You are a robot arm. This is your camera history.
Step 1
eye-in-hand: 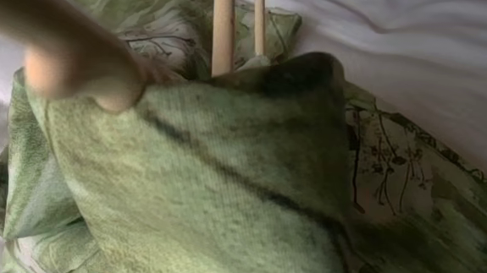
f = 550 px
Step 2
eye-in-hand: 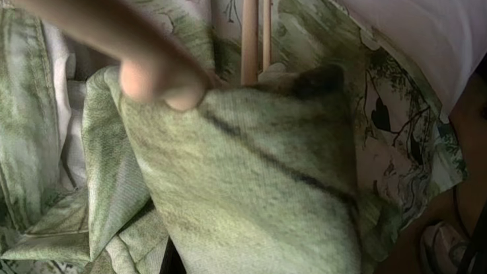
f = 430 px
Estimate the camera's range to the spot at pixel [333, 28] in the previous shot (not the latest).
Roughly 44.6 centimeters.
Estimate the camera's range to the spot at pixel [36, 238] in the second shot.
Roughly 15.8 centimeters.
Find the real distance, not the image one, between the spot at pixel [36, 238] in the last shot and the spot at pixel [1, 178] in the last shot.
Roughly 2.7 centimeters.
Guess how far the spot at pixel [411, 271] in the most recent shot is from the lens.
Roughly 92.9 centimeters.
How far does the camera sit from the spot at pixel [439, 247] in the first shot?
Roughly 36.0 centimeters.
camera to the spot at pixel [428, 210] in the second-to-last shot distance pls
Roughly 37.3 centimeters.
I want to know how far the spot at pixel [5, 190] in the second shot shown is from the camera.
Roughly 15.5 centimeters.
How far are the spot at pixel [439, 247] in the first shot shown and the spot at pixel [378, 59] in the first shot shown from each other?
Roughly 15.1 centimeters.
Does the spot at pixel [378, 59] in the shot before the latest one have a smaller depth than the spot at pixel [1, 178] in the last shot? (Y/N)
N.
